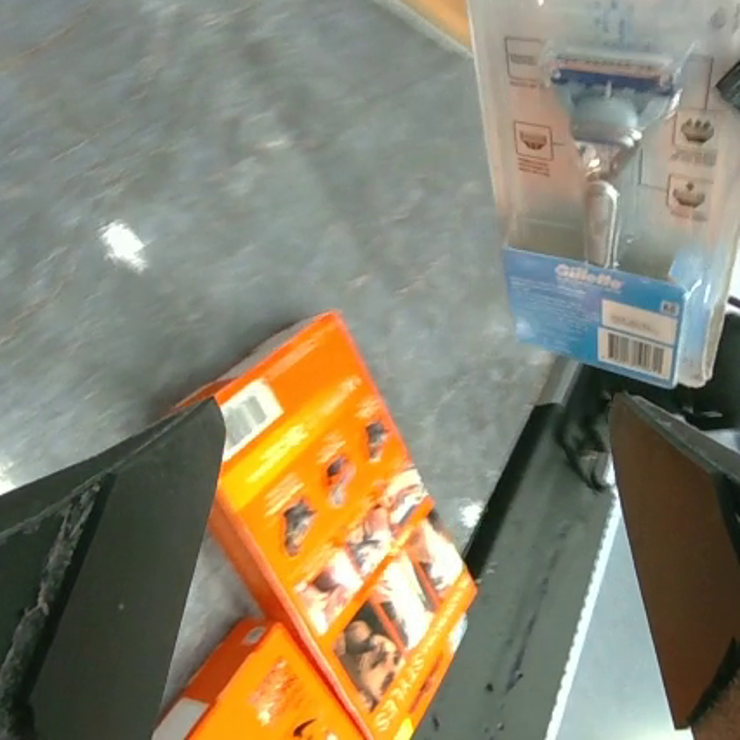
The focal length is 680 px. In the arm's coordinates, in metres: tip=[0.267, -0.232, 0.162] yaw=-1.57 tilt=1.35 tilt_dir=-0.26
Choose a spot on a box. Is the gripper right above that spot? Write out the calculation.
Box: pixel (325, 518)
Going straight down, the gripper lands at: (93, 473)
Error right in the image: about 0.093 m
Error up in the image: about -0.011 m
Image right, in the arm's axes = (cos(yaw), sin(yaw)) = (cos(-1.57), sin(-1.57)) = (0.001, -1.000)
Image up, in the arm's axes = (-sin(yaw), cos(yaw)) = (1.000, 0.001)
Move = error right * image right + error up * image up = 0.093 * (0.001, -1.000) + (-0.011) * (1.000, 0.001) = (-0.011, -0.093) m
Goal = tip + move = (0.267, -0.232) + (-0.011, -0.093) = (0.256, -0.325) m
Length of the move = sqrt((-0.011)^2 + (-0.093)^2) = 0.094 m
Lined up (within 0.02 m)? 0.094 >= 0.02, so no
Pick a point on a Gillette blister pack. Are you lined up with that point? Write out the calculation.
Gillette blister pack: pixel (622, 162)
Going straight down, the gripper lands at: (93, 473)
Error right in the image: about 0.094 m
Error up in the image: about 0.104 m
Image right, in the arm's axes = (cos(yaw), sin(yaw)) = (cos(-1.57), sin(-1.57)) = (0.001, -1.000)
Image up, in the arm's axes = (-sin(yaw), cos(yaw)) = (1.000, 0.001)
Move = error right * image right + error up * image up = 0.094 * (0.001, -1.000) + 0.104 * (1.000, 0.001) = (0.104, -0.094) m
Goal = tip + move = (0.267, -0.232) + (0.104, -0.094) = (0.371, -0.326) m
Length of the move = sqrt(0.104^2 + (-0.094)^2) = 0.140 m
Lined up (within 0.02 m)? 0.140 >= 0.02, so no
